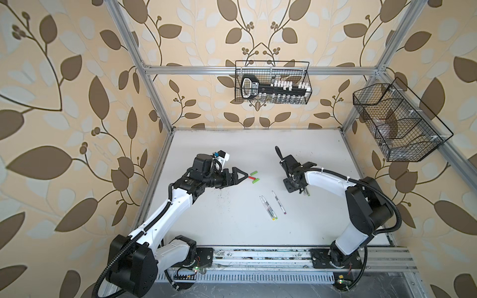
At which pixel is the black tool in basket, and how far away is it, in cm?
(251, 87), 86.0 cm
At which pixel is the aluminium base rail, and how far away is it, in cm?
(227, 265), 74.0 cm
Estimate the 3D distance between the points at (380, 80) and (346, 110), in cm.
26.9
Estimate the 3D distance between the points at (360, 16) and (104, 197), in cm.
128.8
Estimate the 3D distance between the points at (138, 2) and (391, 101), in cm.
117.2
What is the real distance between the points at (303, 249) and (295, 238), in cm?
5.2
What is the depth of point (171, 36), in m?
0.855
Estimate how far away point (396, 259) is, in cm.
75.4
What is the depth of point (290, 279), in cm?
70.6
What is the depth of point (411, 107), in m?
0.722
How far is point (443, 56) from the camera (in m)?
0.646
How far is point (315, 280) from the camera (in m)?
0.704
